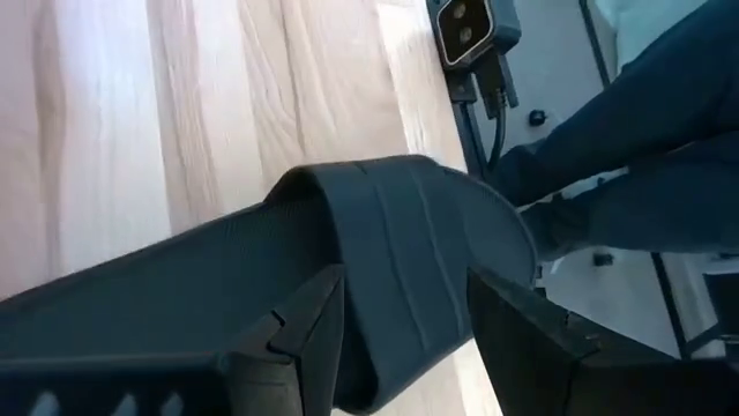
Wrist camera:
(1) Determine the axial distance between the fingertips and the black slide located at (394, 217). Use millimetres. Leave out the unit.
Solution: 64
